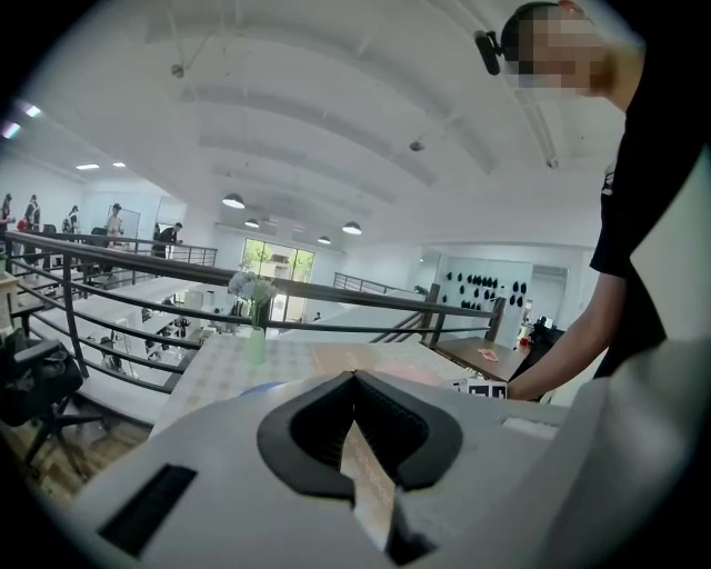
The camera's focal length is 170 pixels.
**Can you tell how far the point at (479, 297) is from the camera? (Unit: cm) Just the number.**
375.9

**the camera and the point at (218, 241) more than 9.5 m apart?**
no

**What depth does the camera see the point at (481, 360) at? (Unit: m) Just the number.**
0.967

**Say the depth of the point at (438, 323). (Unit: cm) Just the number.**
139.7

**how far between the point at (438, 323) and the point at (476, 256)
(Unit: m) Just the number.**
3.687

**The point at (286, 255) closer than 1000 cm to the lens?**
yes

